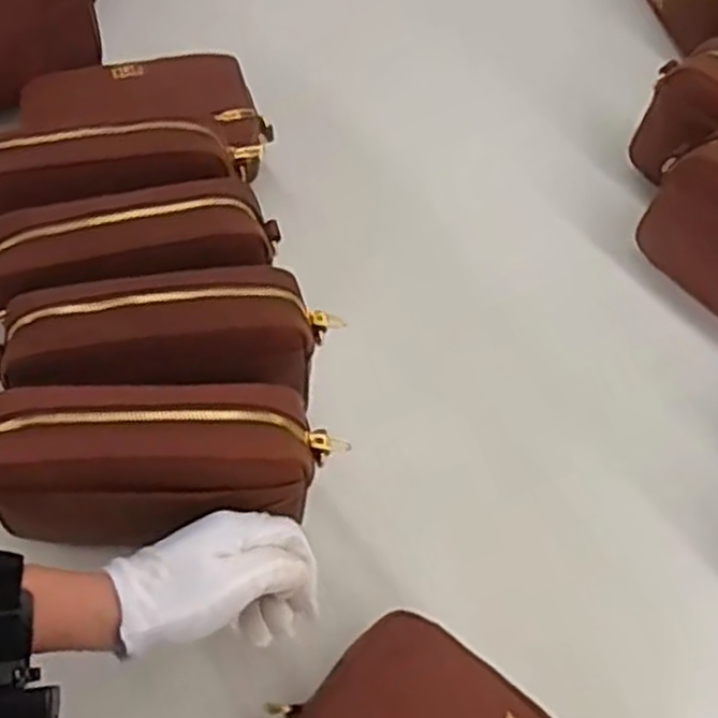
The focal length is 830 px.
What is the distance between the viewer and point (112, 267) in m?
0.515

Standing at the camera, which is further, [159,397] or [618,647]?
[618,647]

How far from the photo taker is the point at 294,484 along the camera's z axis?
0.487 m

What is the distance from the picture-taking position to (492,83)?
853 millimetres

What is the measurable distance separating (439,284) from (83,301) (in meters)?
0.303

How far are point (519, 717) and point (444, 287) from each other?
12.99 inches

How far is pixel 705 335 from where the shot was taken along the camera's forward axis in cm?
65.1

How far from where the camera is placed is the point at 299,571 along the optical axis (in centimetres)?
46.1

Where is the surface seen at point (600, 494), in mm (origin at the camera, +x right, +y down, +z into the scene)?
(163, 92, 608)

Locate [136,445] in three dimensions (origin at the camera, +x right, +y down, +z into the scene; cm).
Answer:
(-12.4, 4.7, 45.3)

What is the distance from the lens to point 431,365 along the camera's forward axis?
0.661 metres

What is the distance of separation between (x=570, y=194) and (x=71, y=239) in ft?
1.356

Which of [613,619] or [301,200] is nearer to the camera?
[613,619]

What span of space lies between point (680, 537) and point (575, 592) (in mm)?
80

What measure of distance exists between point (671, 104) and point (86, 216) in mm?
448

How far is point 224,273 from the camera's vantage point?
20.22 inches

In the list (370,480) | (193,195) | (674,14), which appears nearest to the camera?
(193,195)

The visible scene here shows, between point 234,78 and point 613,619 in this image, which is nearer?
point 613,619

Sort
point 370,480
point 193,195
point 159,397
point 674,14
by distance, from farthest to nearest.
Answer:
point 674,14, point 370,480, point 193,195, point 159,397

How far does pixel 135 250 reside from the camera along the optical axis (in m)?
0.520

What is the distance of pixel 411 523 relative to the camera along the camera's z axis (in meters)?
0.605

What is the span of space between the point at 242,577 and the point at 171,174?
0.884 feet

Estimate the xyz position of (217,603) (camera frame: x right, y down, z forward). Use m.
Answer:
(-0.074, 0.124, 0.429)
